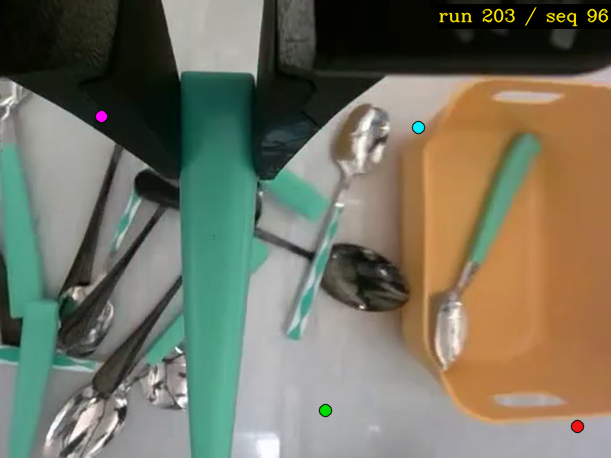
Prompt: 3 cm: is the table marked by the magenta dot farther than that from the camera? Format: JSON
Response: {"result": true}

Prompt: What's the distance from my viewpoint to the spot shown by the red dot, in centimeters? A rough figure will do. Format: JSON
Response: {"result_cm": 37}

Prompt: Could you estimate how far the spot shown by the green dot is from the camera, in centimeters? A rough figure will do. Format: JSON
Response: {"result_cm": 31}

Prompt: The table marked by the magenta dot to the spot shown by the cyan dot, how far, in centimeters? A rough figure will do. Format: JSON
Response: {"result_cm": 29}

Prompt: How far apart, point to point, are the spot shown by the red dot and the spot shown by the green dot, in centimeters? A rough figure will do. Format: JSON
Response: {"result_cm": 22}

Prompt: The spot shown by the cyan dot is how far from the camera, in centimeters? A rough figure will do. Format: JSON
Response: {"result_cm": 33}

